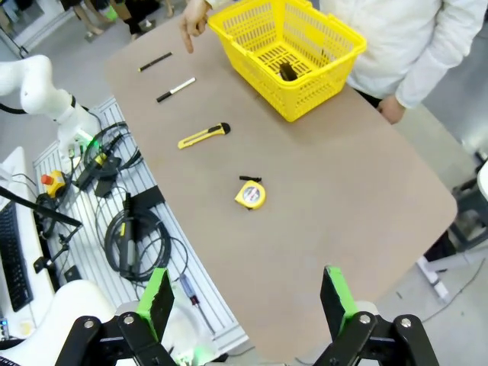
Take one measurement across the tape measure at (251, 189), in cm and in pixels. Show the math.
Physical span ≈ 7.3 cm
Edge pixels: (247, 208), (254, 178)
Apparent span = √((254 - 247)² + (208 - 178)²) = 31 px
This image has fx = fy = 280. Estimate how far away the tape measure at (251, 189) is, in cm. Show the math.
Depth = focal length · physical span / apparent span = 280 · 7.3 / 31 = 65.9 cm
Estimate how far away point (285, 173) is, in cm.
64.8
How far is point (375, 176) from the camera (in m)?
0.612
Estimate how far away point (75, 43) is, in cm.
266.6
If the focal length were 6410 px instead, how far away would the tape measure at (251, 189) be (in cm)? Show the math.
Depth = focal length · physical span / apparent span = 6410 · 7.3 / 31 = 1509.5 cm
